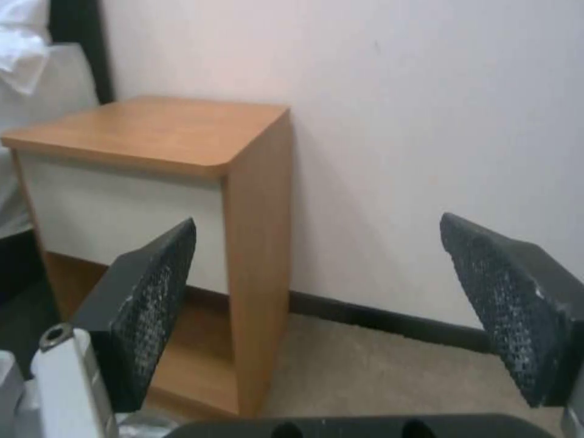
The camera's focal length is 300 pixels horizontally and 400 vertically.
Distance of the spot at (474, 359) relative to the spot at (162, 201)? Report lengths in meters.
Roughly 0.775 meters
How far back from the lens is the spot at (474, 359)? Report lengths in meters.
Roughly 0.737 meters
Tell me the depth offset from the spot at (103, 184) to the spot at (14, 194). Report lengths in meters.
Roughly 0.087 meters
Is the spot at (480, 167) nearer to the camera than the spot at (162, 201), or the other way round?
The spot at (162, 201)
What's the distance to the spot at (300, 76) from the camera position? Report lengths in meters.
Roughly 0.644 meters
Less than 0.3 meters from the camera: is that where the spot at (381, 146) is?
No
Work out how far the spot at (381, 146) is from the spot at (300, 76). Report lengths in meters.
Roughly 0.212 meters
